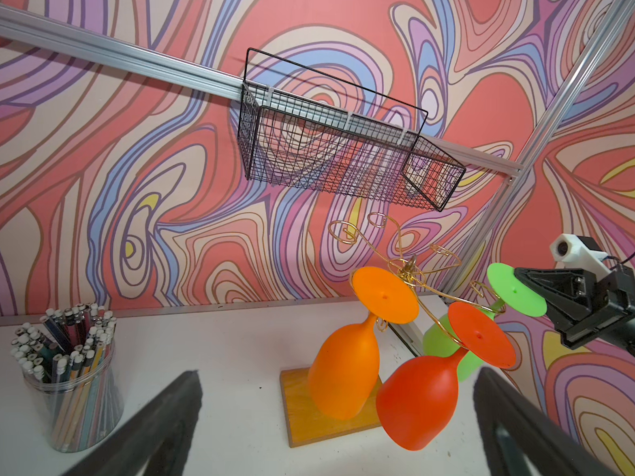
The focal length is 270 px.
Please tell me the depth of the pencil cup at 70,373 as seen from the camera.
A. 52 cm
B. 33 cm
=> B. 33 cm
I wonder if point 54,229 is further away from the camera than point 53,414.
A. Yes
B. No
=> A. Yes
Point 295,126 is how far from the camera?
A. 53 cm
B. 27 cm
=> A. 53 cm
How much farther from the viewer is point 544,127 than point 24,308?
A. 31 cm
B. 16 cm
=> B. 16 cm
